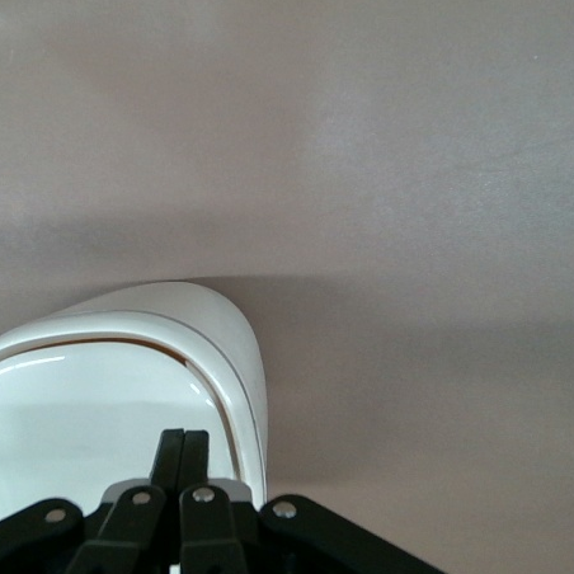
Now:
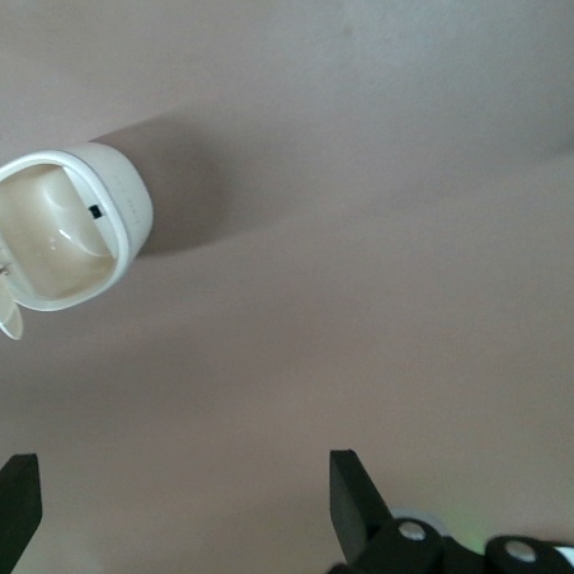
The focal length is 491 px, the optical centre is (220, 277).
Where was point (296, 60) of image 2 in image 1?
[556, 265]
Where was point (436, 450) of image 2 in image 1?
out of view
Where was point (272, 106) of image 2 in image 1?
[496, 319]
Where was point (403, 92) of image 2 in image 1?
out of view
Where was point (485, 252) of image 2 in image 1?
out of view
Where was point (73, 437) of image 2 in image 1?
out of view
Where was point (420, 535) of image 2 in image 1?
on the gripper
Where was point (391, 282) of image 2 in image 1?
out of view
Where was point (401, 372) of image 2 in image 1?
out of view
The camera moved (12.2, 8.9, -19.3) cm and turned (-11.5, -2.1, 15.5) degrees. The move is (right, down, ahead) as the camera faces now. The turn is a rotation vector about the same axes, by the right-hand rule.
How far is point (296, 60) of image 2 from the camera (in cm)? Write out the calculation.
Same point in image 1: (556, 265)
Lens distortion: small
Without the rotation = (556, 265) rotated by (11.5, 2.1, -15.5) degrees = (569, 64)
Disparity in x = 569 - 296 = 273 px
Pixels from centre = 569 - 220 = 349 px
Depth = (focal length * move right - pixels from centre * move ahead) / disparity = (491 * 12.2 - 349 * (-19.3)) / 273 = (5990.2 - (-6735.7)) / 273 = 12725.9 / 273 = 46.6 cm
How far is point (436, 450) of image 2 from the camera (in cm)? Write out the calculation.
Same point in image 1: out of view, so can't triangulate
Depth by eye: about 60.4 cm
